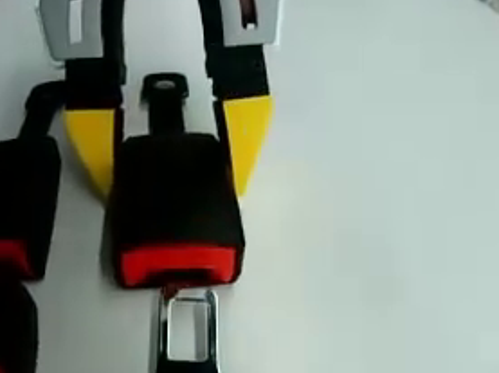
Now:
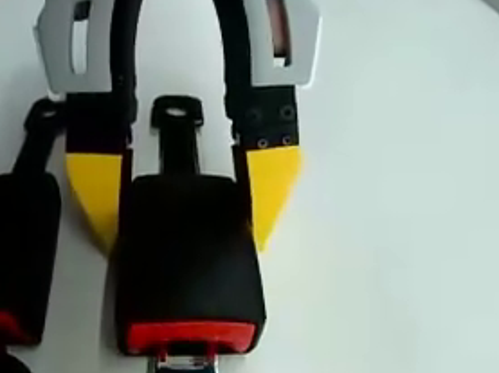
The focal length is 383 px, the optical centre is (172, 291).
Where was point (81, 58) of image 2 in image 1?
[77, 30]
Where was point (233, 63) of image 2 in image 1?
[209, 32]
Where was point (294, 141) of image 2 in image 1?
[265, 91]
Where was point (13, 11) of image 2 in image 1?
[11, 11]
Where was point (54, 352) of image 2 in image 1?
[55, 293]
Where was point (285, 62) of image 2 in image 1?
[253, 26]
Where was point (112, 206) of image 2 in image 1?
[107, 159]
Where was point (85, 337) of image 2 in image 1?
[84, 275]
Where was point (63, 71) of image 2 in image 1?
[62, 42]
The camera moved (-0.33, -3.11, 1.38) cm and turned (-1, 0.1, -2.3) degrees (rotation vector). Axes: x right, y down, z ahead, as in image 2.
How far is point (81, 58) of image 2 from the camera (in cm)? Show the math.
In image 1: (77, 30)
Lens distortion: too large to triangulate
Depth by eye ≈ 11.8 cm
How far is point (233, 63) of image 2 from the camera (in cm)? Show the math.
In image 1: (209, 32)
Lens distortion: too large to triangulate
Depth by eye ≈ 12.4 cm
